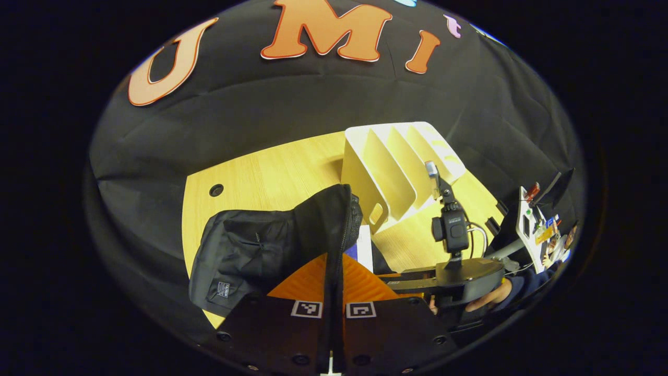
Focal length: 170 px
Operator: The surface at (215,149) is how far from the camera (inches)? Roughly is fine. Leave out the unit.
Robot: 18
Operator: What is the Euclidean distance between the surface at (201,177) and the surface at (243,130) (inches)? Roughly is fine. Leave out the unit.
Robot: 10
Operator: In this picture, how far from the camera is the surface at (243,130) (inches)? Roughly is fine. Leave out the unit.
Robot: 18
